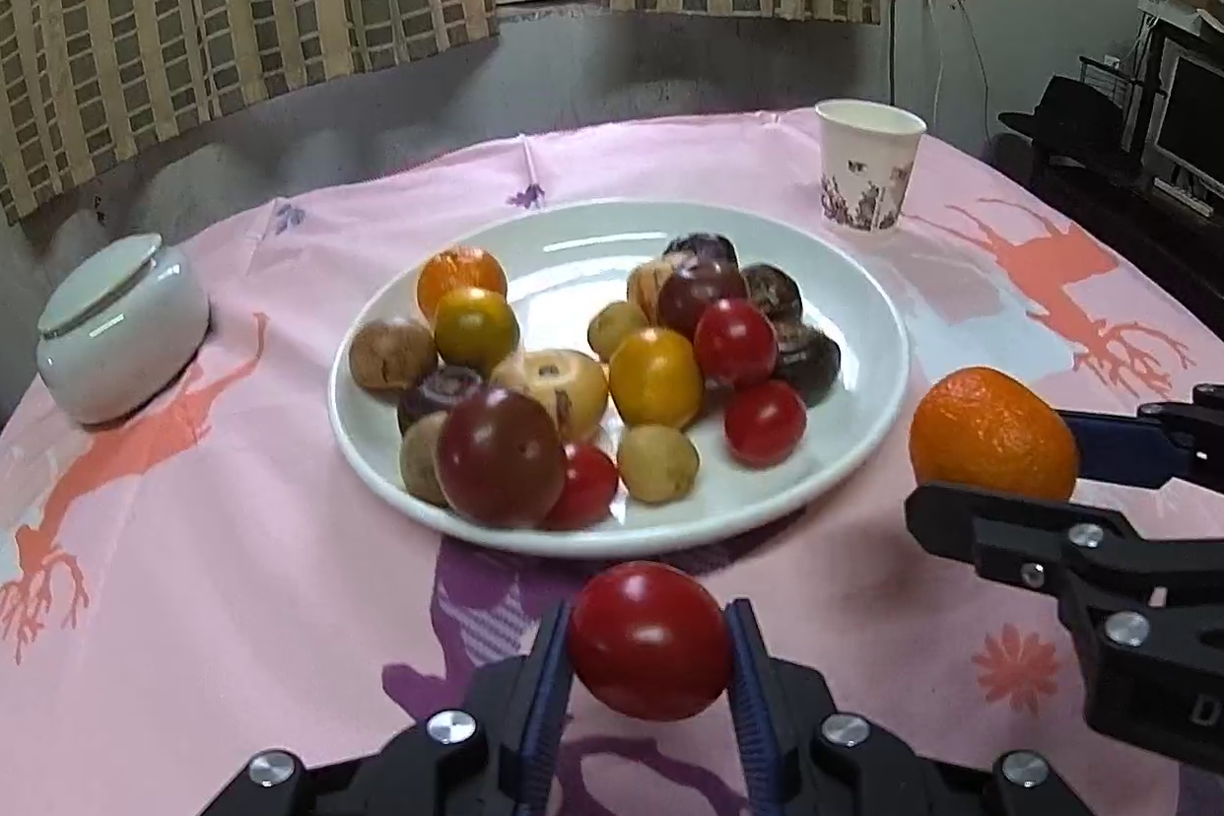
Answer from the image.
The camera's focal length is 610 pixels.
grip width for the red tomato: 29 millimeters
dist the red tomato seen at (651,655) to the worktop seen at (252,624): 173 millimeters
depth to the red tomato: 101 millimeters
